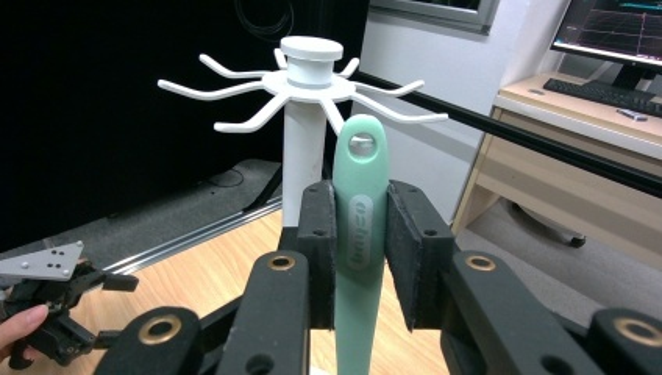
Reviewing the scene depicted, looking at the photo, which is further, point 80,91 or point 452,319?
point 80,91

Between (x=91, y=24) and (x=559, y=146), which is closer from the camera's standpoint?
(x=559, y=146)

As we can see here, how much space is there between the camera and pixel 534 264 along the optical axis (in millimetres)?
1536

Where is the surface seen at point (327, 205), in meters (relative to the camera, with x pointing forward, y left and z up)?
(0.090, 0.001, -0.005)

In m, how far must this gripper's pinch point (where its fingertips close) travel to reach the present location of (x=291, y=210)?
0.068

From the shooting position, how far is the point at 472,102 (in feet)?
4.358

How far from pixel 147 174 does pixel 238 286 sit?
42.94 inches

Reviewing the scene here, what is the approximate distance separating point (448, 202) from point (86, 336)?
1.459 metres

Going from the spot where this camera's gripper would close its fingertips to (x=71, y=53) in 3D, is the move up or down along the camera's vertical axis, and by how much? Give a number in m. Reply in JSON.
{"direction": "up", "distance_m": 0.417}

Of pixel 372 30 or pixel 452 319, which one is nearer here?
pixel 452 319

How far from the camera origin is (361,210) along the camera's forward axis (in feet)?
0.336

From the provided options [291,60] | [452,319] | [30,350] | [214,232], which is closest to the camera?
[452,319]

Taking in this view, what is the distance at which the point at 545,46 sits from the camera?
4.546ft

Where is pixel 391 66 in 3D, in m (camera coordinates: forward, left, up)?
(1.531, -0.274, 0.545)

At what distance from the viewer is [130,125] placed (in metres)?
1.281

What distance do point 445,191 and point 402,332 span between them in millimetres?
1145

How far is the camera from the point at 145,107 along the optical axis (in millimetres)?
1286

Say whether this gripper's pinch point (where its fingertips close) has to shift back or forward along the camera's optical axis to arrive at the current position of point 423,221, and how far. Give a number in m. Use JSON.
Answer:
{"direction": "back", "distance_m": 0.032}

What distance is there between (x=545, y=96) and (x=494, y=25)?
0.323 m

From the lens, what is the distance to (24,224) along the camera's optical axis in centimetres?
118.1

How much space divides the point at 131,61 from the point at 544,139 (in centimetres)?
133.6

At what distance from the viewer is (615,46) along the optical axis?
4.036 ft

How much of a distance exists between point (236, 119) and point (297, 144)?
61.43 inches

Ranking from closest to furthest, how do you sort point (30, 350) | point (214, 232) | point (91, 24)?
point (30, 350)
point (91, 24)
point (214, 232)

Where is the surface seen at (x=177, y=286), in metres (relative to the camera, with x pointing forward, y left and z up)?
(0.552, 0.250, -0.163)

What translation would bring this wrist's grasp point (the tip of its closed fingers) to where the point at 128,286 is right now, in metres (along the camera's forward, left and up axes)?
(0.357, 0.289, -0.132)

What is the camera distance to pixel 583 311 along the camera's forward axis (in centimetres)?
133.4
